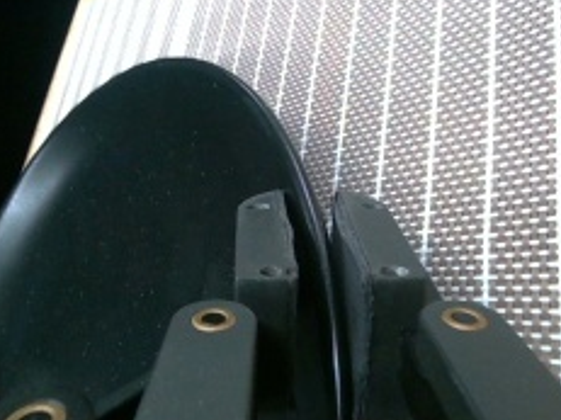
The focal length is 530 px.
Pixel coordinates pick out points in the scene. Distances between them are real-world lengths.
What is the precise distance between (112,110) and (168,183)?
0.148ft

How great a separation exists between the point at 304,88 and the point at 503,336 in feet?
0.324

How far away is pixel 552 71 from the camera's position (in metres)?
0.099

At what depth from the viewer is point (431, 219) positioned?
4.20 inches

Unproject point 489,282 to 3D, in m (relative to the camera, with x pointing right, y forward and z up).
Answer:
(0.037, 0.094, -0.013)

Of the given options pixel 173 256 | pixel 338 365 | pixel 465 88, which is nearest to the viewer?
pixel 338 365

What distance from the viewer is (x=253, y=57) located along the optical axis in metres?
0.173

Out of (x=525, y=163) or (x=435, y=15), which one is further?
(x=435, y=15)

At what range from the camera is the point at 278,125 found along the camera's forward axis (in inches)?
5.18

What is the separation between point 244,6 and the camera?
189 millimetres

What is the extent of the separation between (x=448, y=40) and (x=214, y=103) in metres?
0.072

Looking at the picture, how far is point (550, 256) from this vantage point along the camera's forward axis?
0.290 feet

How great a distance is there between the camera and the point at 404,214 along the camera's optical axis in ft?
0.364

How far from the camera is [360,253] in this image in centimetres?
8.0

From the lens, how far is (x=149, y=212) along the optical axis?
0.595ft

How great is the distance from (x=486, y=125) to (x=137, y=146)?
12.6 cm

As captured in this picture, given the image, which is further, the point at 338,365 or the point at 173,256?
the point at 173,256

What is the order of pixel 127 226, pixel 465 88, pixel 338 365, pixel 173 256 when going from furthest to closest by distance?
pixel 127 226 → pixel 173 256 → pixel 465 88 → pixel 338 365

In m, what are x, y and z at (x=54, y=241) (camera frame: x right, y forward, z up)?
(-0.094, 0.217, -0.013)

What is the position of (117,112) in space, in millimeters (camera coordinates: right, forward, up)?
(-61, 197, 37)

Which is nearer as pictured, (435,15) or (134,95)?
(435,15)

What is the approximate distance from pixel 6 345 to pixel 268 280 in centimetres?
18.6

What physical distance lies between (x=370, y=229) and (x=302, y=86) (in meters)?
0.074
